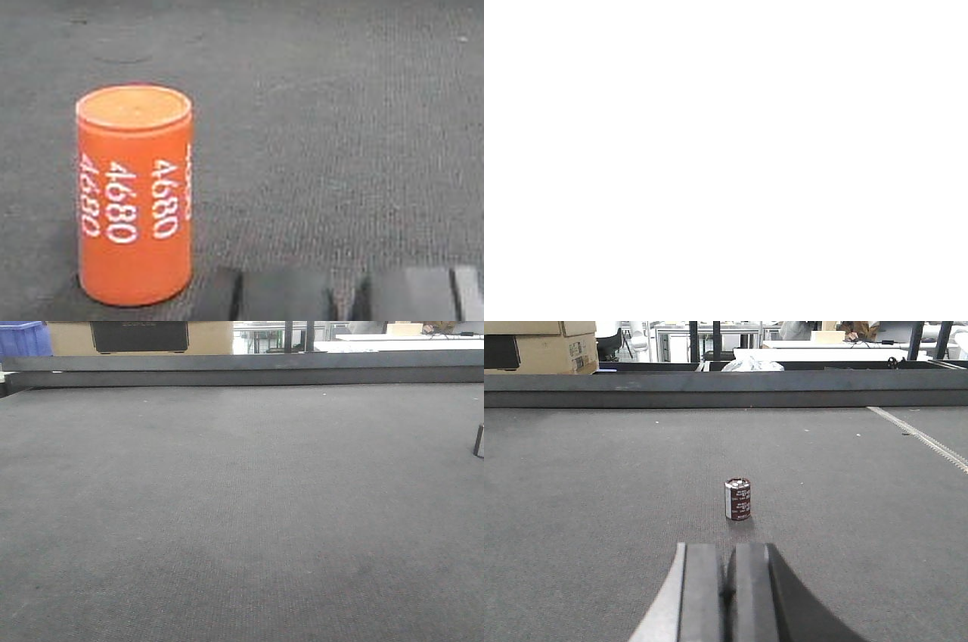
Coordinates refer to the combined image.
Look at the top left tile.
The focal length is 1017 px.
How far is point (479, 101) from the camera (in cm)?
65.9
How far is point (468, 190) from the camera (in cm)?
53.7
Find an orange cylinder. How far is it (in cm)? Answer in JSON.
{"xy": [134, 196], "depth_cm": 40.2}
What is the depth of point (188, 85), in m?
0.663
